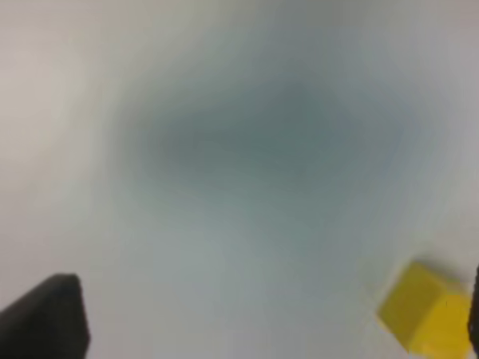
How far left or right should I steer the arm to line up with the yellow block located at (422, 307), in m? right 0.097 meters
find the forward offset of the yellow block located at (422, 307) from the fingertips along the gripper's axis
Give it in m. approximately 0.129 meters
